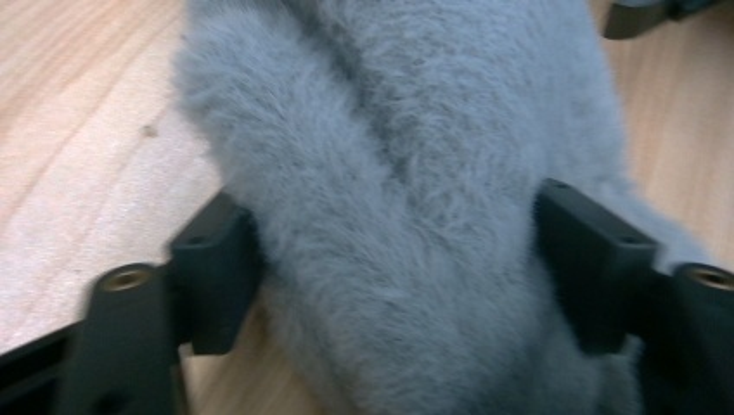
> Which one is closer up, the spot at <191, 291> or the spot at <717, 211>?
The spot at <191, 291>
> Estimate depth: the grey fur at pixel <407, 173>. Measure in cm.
8.4 cm
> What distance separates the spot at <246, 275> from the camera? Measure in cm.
8.0 cm
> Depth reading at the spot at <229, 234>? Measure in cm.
7.4 cm
